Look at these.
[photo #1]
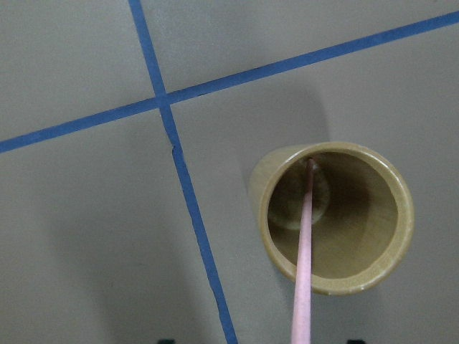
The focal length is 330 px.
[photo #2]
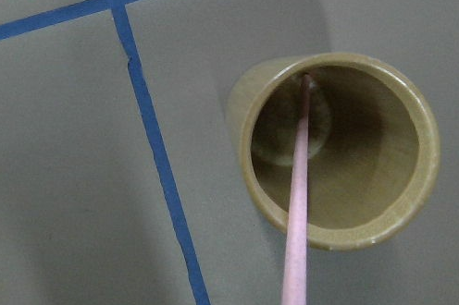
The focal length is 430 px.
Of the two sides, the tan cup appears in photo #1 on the right.
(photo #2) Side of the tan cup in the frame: right.
